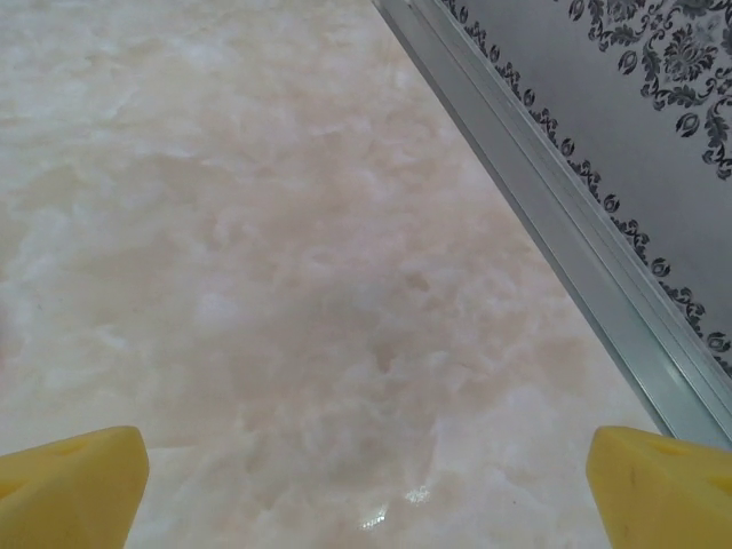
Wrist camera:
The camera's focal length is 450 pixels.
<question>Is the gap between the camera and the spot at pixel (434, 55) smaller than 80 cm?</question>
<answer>Yes</answer>
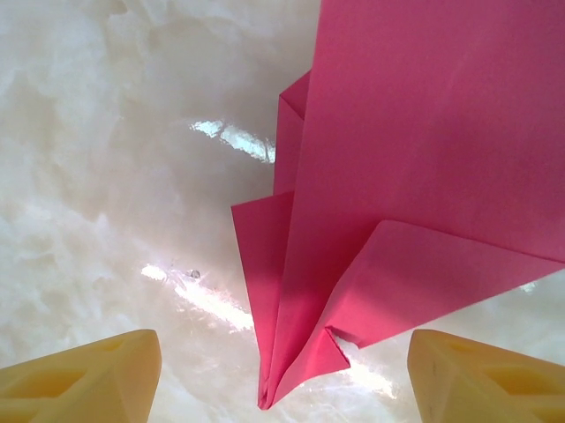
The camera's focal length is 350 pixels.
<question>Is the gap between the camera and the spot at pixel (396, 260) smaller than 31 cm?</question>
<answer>Yes</answer>
